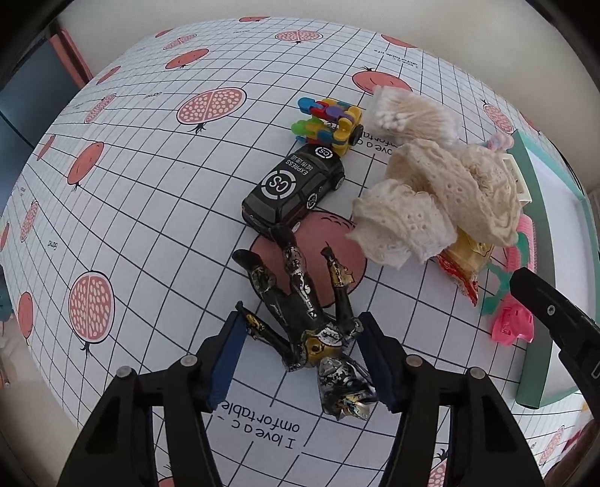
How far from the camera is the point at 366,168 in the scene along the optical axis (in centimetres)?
15.5

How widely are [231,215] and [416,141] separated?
0.406 feet

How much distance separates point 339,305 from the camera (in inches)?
4.18

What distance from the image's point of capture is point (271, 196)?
0.12m

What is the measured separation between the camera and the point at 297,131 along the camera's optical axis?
0.14m

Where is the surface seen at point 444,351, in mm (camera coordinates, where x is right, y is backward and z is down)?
(95, -120, 62)

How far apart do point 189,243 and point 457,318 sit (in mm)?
187

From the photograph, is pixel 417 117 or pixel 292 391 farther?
pixel 417 117

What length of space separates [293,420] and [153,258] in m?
0.14

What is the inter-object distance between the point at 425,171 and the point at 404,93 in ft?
0.41

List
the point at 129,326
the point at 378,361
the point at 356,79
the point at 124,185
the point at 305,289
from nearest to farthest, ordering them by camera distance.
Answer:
1. the point at 378,361
2. the point at 305,289
3. the point at 129,326
4. the point at 124,185
5. the point at 356,79

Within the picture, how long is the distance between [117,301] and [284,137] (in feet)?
0.59

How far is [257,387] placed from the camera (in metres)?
0.12

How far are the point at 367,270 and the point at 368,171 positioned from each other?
7.3 centimetres

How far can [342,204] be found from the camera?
0.480 feet

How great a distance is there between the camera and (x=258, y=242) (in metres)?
0.14

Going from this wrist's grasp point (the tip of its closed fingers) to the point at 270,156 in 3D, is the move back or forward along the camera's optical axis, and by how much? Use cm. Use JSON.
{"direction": "forward", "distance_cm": 2.7}

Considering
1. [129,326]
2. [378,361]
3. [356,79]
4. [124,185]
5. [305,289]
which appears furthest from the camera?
[356,79]

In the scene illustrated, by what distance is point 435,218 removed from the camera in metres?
0.09

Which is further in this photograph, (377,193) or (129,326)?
(129,326)

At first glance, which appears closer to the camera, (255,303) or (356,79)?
(255,303)

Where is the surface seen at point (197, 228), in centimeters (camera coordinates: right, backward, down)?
(-6.8, -14.3, -1.9)

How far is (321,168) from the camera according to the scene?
0.419ft

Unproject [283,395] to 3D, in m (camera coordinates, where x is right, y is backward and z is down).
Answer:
(-0.009, -0.115, 0.079)

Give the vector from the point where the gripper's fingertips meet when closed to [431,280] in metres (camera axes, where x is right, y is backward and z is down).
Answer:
(0.087, -0.002, -0.020)

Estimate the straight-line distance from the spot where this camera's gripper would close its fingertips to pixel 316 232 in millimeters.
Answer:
52

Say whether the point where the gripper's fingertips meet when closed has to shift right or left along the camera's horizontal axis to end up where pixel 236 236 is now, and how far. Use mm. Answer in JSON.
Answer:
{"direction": "left", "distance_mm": 39}
